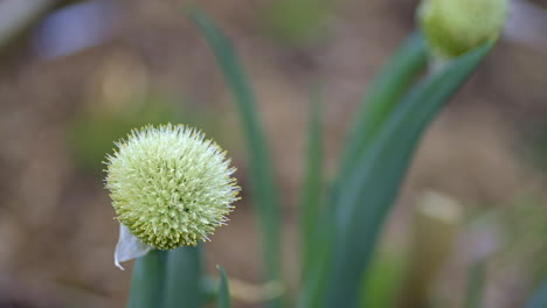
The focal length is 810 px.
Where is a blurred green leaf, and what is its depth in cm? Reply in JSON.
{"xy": [312, 177], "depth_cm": 38.0}
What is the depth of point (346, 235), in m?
0.340
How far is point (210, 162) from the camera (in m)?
0.258
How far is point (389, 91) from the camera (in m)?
0.362
